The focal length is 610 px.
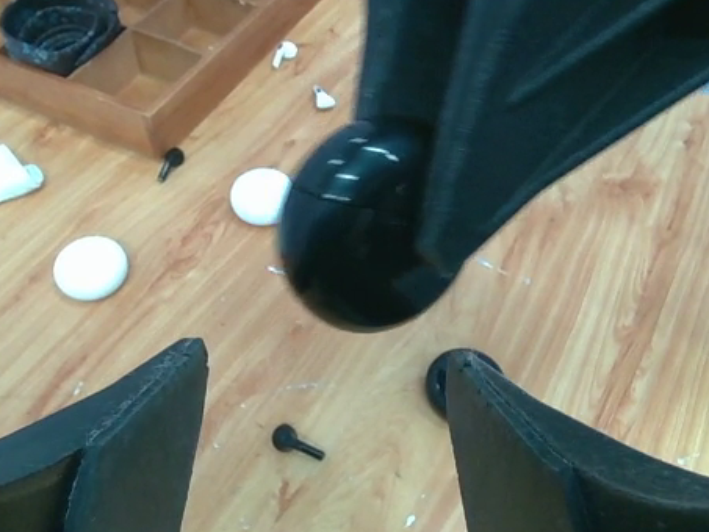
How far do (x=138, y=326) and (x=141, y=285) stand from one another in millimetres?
34

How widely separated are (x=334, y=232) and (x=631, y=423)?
12.81 inches

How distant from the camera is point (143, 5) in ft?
1.964

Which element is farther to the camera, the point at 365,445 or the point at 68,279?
the point at 68,279

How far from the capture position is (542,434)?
92mm

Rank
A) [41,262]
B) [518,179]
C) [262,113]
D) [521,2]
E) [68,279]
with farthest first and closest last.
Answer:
[262,113] → [41,262] → [68,279] → [518,179] → [521,2]

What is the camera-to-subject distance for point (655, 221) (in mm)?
479

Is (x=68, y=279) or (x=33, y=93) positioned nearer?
(x=68, y=279)

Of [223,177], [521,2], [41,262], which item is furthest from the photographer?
[223,177]

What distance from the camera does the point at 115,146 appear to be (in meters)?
0.509

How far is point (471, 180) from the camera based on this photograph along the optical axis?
0.396 feet

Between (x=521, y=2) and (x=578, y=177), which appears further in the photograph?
(x=578, y=177)

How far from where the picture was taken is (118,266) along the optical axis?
1.359ft

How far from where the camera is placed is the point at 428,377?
37.4cm

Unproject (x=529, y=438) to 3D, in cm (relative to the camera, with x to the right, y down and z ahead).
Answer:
(2.5, 2.5, 8.9)

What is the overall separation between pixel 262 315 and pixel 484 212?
304 mm

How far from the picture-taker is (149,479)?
0.103 metres

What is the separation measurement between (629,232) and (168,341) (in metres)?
0.347

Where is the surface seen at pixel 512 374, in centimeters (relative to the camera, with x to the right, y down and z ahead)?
(10.1, 7.0, 39.3)

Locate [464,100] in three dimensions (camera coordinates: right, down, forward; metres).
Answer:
(0.020, -0.031, 0.116)

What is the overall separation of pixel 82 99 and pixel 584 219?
40.9 cm

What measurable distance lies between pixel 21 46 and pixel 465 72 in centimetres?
48.6

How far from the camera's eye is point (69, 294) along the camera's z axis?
0.405 m
